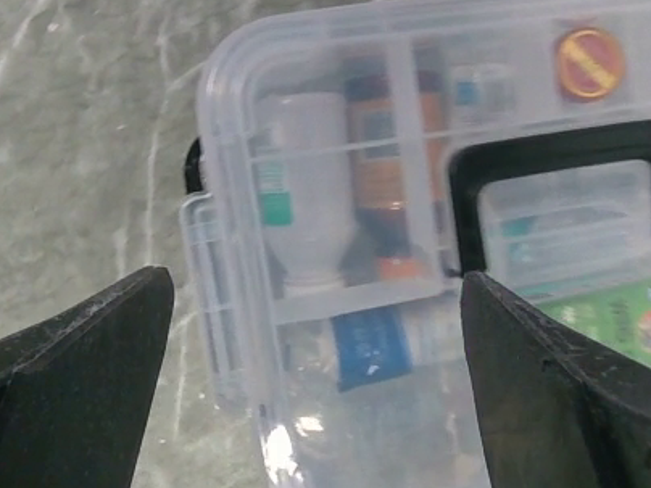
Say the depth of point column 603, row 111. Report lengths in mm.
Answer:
193 mm
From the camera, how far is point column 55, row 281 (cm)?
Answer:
30.5 cm
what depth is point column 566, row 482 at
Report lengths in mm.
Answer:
85 mm
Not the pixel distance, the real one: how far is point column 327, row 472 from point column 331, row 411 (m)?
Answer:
0.019 m
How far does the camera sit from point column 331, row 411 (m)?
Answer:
0.195 m
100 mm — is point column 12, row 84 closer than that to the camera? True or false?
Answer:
False
